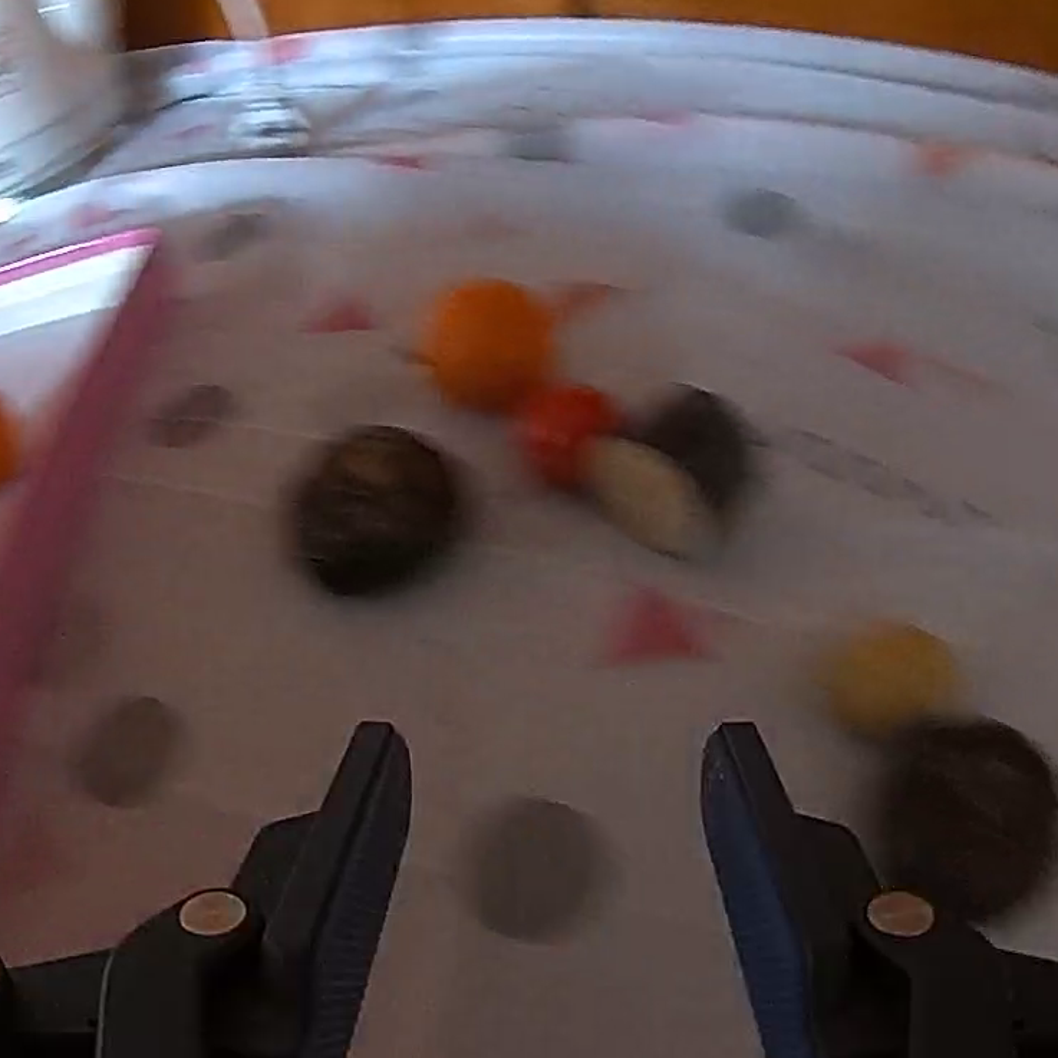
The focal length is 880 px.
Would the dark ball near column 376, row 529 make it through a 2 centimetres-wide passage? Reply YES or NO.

NO

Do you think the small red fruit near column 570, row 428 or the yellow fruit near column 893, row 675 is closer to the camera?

The yellow fruit

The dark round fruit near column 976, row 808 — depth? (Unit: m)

0.147 metres

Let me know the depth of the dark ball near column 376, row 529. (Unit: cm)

20.9 centimetres

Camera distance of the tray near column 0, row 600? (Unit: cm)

19.9 centimetres

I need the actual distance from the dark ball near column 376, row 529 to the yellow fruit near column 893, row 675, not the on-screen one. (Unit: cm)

12.3 centimetres

